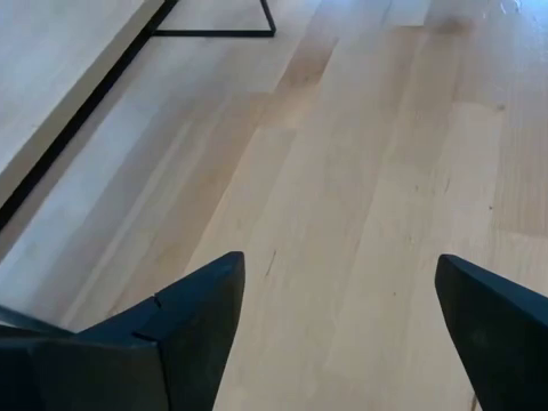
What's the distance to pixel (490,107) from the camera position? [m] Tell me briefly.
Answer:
The camera sees pixel (490,107) at a depth of 0.323 m.
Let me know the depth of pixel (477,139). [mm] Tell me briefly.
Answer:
The z-distance from the camera to pixel (477,139) is 310 mm.
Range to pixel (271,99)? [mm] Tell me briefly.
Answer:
The camera sees pixel (271,99) at a depth of 415 mm.
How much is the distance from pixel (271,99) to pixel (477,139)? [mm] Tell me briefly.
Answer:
Straight-line distance, pixel (271,99) to pixel (477,139): 218 mm.
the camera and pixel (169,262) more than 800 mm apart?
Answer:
No.
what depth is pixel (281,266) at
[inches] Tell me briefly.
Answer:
Pixel (281,266) has a depth from the camera of 12.0 in.
